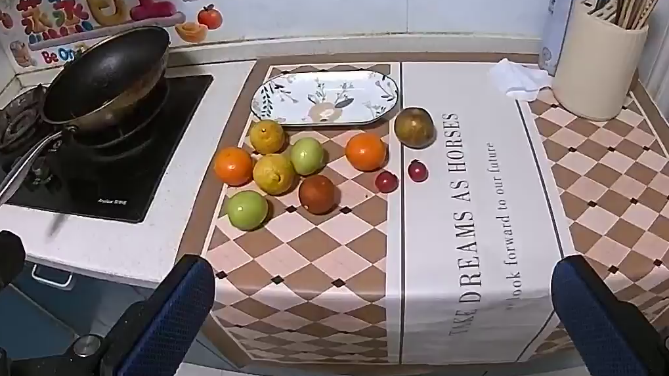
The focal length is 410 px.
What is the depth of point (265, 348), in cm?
60.7
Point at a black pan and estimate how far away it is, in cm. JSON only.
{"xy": [102, 83], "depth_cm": 73.4}
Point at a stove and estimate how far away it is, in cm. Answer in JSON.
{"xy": [113, 183], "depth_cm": 62.0}
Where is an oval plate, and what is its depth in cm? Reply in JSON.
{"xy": [343, 97], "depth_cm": 76.6}
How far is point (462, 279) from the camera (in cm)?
50.5
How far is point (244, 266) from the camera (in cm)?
51.6
